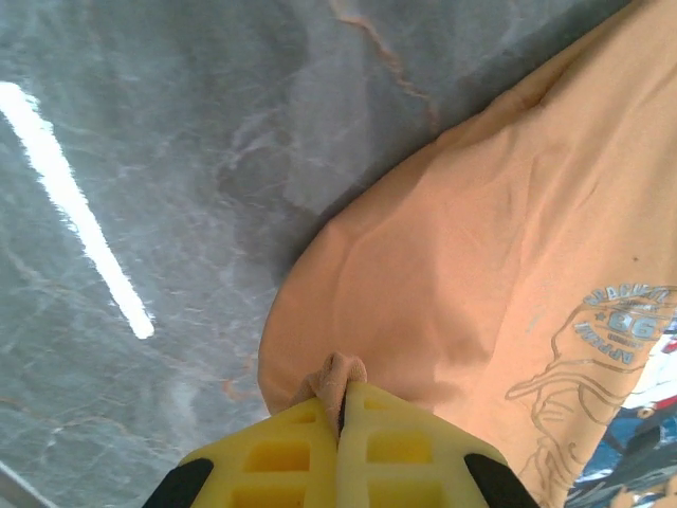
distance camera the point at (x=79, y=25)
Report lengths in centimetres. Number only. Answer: 8.8
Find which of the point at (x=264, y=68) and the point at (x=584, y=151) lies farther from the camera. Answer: point at (x=584, y=151)
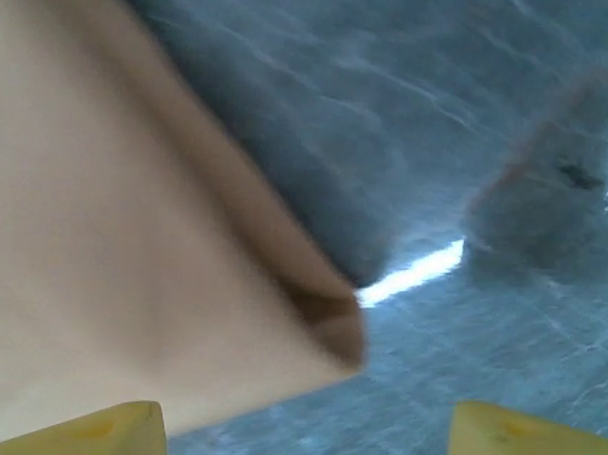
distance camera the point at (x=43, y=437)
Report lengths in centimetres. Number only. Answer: 7.7
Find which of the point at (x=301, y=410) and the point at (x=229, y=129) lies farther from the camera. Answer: point at (x=301, y=410)
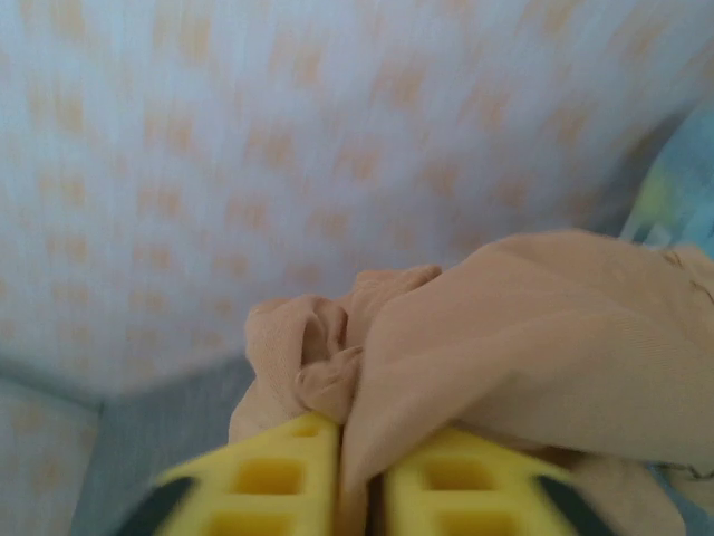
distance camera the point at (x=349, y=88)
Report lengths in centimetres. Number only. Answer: 40.5
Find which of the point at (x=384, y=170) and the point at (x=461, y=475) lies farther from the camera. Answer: point at (x=384, y=170)
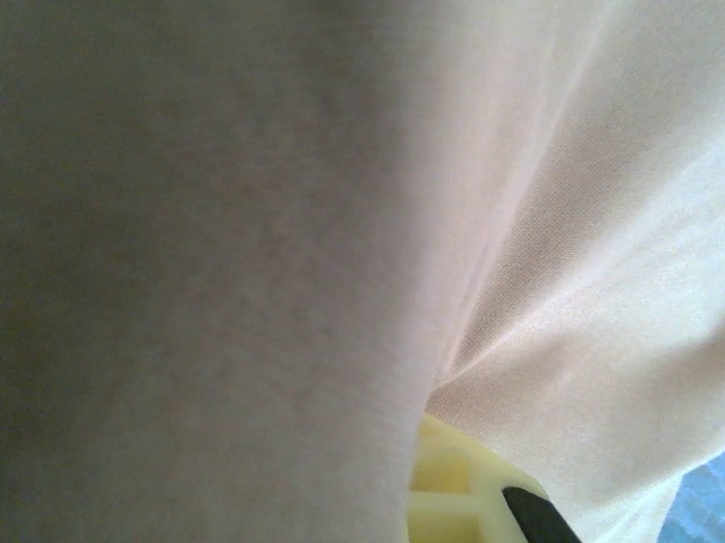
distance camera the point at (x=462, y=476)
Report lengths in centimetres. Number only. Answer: 7.1
